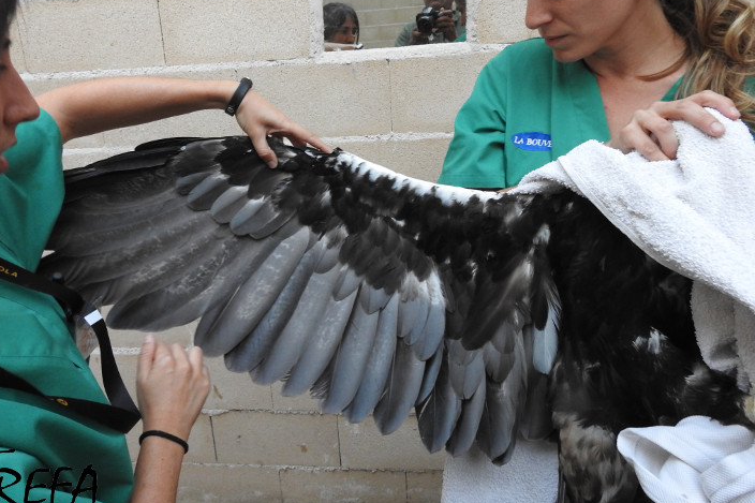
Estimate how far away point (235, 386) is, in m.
2.242
